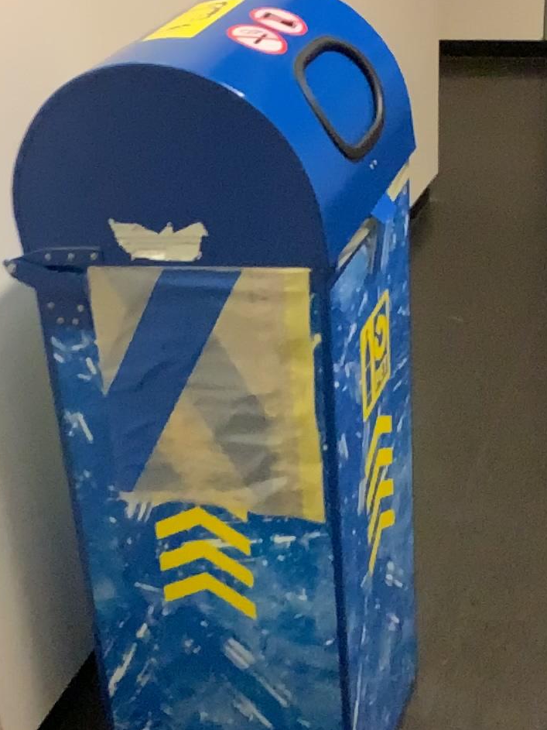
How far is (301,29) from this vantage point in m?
1.41

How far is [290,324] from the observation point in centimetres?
136

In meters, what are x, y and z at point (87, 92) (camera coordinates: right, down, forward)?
(-0.20, -0.29, 1.31)

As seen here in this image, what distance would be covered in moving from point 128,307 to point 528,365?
5.34 ft

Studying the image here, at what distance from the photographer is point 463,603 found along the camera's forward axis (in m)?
2.16

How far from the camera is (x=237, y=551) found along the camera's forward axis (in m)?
1.53

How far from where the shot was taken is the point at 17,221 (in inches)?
55.2

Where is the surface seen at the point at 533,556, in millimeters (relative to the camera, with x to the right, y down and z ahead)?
(464, 344, 2266)

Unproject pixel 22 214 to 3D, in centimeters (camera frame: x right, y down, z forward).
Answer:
(-28, -17, 139)

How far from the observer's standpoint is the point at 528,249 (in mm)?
3422

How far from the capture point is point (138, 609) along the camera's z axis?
1647 millimetres

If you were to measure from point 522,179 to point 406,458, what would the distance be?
2180 mm

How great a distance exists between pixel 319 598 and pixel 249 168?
595mm

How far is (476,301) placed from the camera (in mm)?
3154

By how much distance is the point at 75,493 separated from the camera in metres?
1.61
